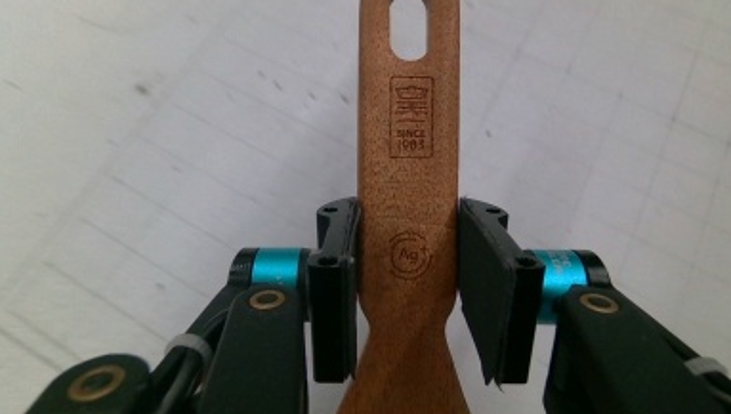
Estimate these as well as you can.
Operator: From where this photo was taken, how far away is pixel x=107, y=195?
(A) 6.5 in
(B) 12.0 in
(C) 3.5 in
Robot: A
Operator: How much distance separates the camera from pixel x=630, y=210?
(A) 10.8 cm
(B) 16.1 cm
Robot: B
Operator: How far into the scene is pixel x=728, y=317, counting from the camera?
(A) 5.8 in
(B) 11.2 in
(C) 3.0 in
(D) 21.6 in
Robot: A
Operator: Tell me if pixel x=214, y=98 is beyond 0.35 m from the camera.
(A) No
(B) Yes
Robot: A
